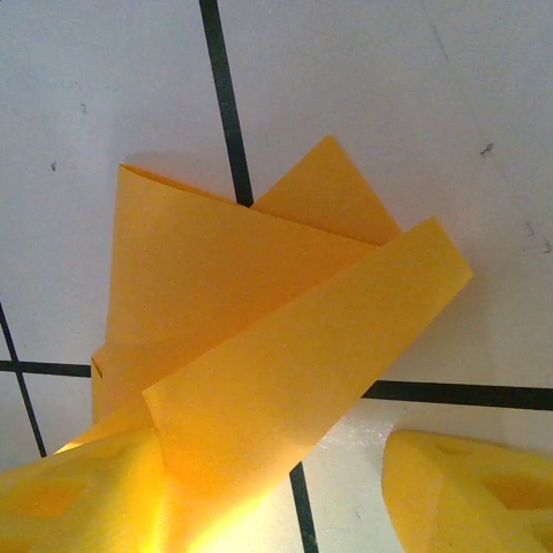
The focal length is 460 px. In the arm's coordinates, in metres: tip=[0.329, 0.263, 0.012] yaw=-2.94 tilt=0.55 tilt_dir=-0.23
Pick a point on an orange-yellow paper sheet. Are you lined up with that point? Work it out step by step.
Orange-yellow paper sheet: pixel (230, 293)
Where the gripper would land: (278, 449)
Gap right in the picture ≈ -0.012 m
Gap up in the picture ≈ 0.031 m
Picture right, in the arm's axes = (cos(yaw), sin(yaw)) = (cos(-2.94), sin(-2.94)) = (-0.980, -0.200)
Picture up, in the arm's axes = (-sin(yaw), cos(yaw)) = (0.200, -0.980)
Move = gap right * picture right + gap up * picture up = -0.012 * (-0.980, -0.200) + 0.031 * (0.200, -0.980) = (0.018, -0.028) m
New position = tip + move = (0.329, 0.263) + (0.018, -0.028) = (0.347, 0.235) m
Length of the move = sqrt(0.018^2 + (-0.028)^2) = 0.033 m
Lined up (within 0.02 m)? 0.033 >= 0.02, so no
